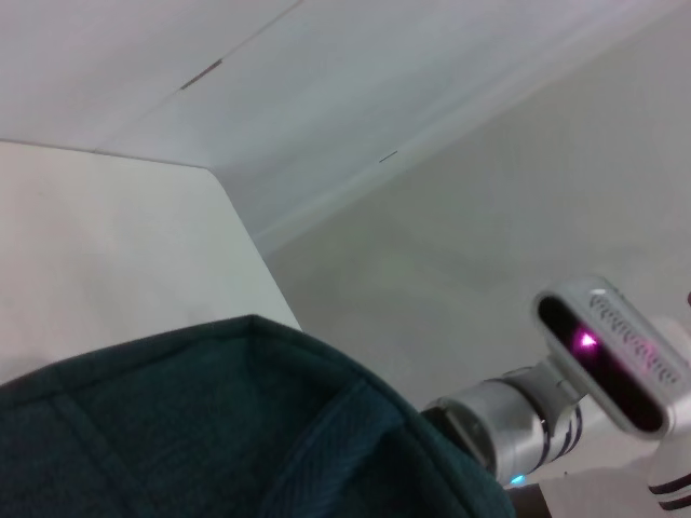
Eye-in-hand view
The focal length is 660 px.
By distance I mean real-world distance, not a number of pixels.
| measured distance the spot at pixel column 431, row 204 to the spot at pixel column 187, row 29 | 1.13 meters |
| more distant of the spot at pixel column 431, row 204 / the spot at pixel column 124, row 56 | the spot at pixel column 431, row 204 |
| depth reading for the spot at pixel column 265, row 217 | 1.23 meters |
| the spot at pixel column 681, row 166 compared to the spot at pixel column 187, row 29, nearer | the spot at pixel column 187, row 29 |
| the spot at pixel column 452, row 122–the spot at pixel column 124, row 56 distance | 0.91 meters |
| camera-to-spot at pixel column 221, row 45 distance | 0.53 meters |
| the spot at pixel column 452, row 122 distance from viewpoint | 1.29 meters |
